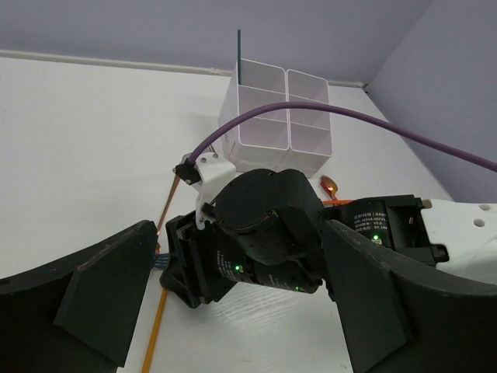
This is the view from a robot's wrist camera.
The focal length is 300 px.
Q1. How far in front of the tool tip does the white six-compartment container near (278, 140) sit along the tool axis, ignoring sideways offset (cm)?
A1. around 33.9 centimetres

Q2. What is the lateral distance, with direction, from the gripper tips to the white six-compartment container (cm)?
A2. right: 5.7 centimetres

